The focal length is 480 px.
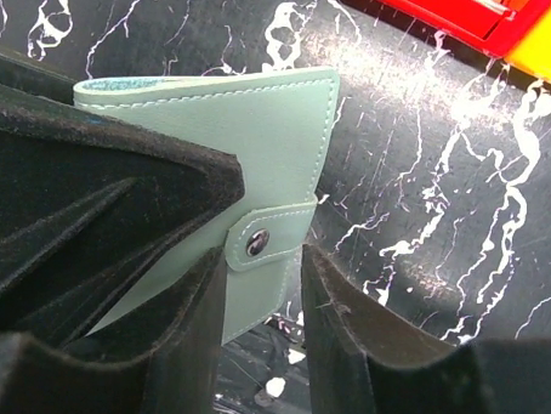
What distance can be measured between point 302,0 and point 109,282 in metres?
0.252

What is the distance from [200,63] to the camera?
317 millimetres

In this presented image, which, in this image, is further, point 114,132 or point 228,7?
point 228,7

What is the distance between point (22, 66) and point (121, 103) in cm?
2.2

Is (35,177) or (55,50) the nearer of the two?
(35,177)

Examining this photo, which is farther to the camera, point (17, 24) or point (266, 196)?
point (17, 24)

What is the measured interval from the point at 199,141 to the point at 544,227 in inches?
11.01

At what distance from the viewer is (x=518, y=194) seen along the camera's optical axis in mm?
314

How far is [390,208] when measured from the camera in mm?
323

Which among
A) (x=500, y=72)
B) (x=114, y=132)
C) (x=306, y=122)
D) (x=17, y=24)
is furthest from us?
(x=17, y=24)

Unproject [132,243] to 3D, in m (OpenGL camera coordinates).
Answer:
(-0.034, -0.009, -0.114)

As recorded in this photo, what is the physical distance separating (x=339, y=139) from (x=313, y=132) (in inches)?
7.04

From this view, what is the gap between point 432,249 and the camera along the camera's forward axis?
325 mm

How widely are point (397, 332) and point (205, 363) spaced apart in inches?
1.50

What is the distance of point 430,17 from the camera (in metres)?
0.270

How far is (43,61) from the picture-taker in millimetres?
326

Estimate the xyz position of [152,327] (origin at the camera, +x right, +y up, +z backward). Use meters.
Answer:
(-0.022, -0.021, -0.085)

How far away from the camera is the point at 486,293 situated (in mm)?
327

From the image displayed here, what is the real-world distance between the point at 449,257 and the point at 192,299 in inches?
10.37

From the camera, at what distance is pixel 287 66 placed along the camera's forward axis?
1.027 feet

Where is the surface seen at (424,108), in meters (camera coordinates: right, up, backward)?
(0.097, 0.064, -0.310)

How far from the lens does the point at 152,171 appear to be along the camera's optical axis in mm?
107

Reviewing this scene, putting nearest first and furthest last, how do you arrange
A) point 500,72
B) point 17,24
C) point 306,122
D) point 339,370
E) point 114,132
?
point 339,370 < point 114,132 < point 306,122 < point 500,72 < point 17,24
